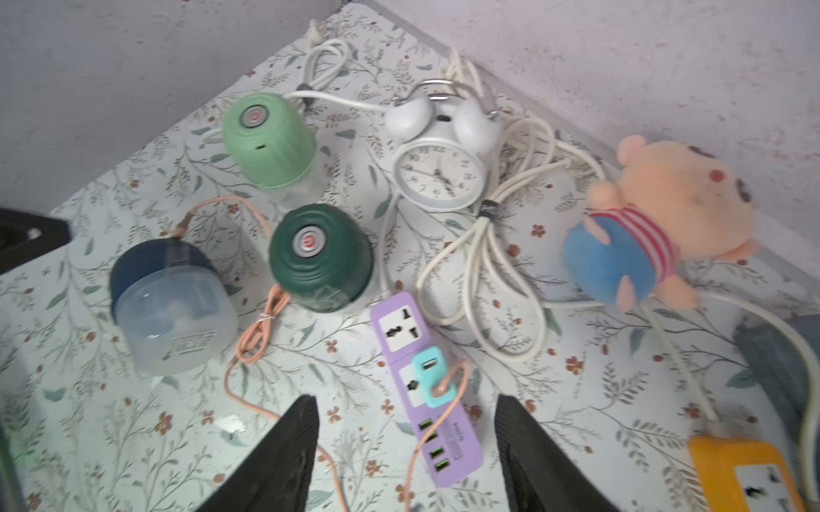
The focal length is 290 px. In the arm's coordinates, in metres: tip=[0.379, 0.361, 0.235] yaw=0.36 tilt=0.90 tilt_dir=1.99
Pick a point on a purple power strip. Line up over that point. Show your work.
Purple power strip: at (397, 318)
Where the gripper would land: (423, 402)
Error right in the image ~ -0.025 m
Error up in the image ~ 0.070 m
Image right, in the arm's axes = (cos(yaw), sin(yaw)) = (cos(0.36), sin(0.36)) = (0.936, 0.352)
Image up, in the arm's axes = (-sin(yaw), cos(yaw)) = (-0.352, 0.936)
Move = error right * image right + error up * image up = -0.025 * (0.936, 0.352) + 0.070 * (-0.352, 0.936) = (-0.048, 0.057) m
New position = tip + move = (0.379, 0.361) + (-0.048, 0.057) = (0.331, 0.418) m
Length of the move = sqrt((-0.048)**2 + 0.057**2) = 0.075 m
Already lined up (within 0.02 m)? 0.075 >= 0.02, so no
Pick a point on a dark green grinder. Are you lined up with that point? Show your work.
Dark green grinder: at (320, 251)
Where the gripper would land: (423, 402)
Error right in the image ~ -0.080 m
Error up in the image ~ 0.104 m
Image right, in the arm's axes = (cos(yaw), sin(yaw)) = (cos(0.36), sin(0.36)) = (0.936, 0.352)
Image up, in the arm's axes = (-sin(yaw), cos(yaw)) = (-0.352, 0.936)
Move = error right * image right + error up * image up = -0.080 * (0.936, 0.352) + 0.104 * (-0.352, 0.936) = (-0.111, 0.069) m
New position = tip + move = (0.379, 0.361) + (-0.111, 0.069) = (0.268, 0.430) m
Length of the move = sqrt((-0.111)**2 + 0.069**2) = 0.131 m
Lined up (within 0.02 m)? 0.131 >= 0.02, so no
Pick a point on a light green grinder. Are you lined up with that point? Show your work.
Light green grinder: at (269, 137)
Where the gripper would land: (423, 402)
Error right in the image ~ -0.147 m
Error up in the image ~ 0.221 m
Image right, in the arm's axes = (cos(yaw), sin(yaw)) = (cos(0.36), sin(0.36)) = (0.936, 0.352)
Image up, in the arm's axes = (-sin(yaw), cos(yaw)) = (-0.352, 0.936)
Move = error right * image right + error up * image up = -0.147 * (0.936, 0.352) + 0.221 * (-0.352, 0.936) = (-0.215, 0.155) m
New position = tip + move = (0.379, 0.361) + (-0.215, 0.155) = (0.164, 0.516) m
Length of the move = sqrt((-0.215)**2 + 0.155**2) = 0.265 m
Lined up (within 0.02 m)? 0.265 >= 0.02, so no
